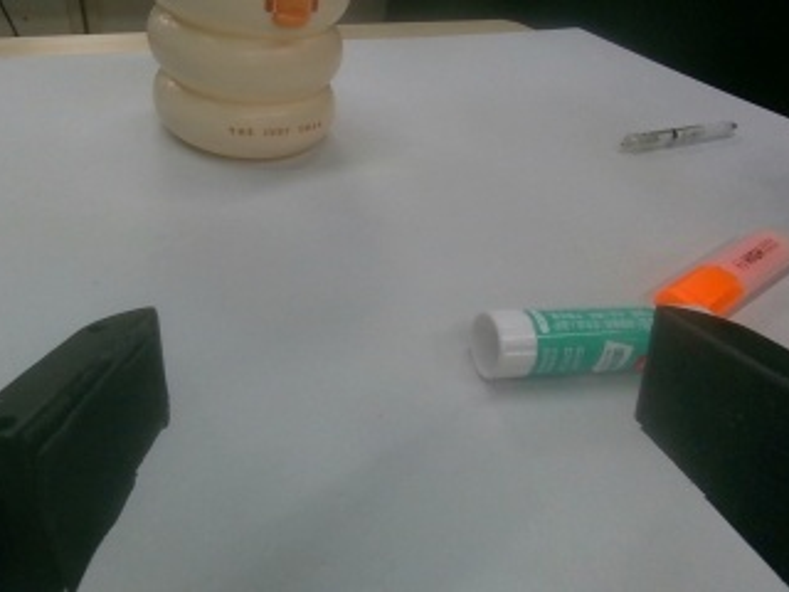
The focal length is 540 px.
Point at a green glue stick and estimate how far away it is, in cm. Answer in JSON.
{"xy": [551, 341], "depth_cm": 19.3}
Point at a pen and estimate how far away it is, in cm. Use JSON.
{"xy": [674, 136], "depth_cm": 39.9}
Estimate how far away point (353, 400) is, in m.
0.19
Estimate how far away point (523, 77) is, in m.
0.46
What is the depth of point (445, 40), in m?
0.50
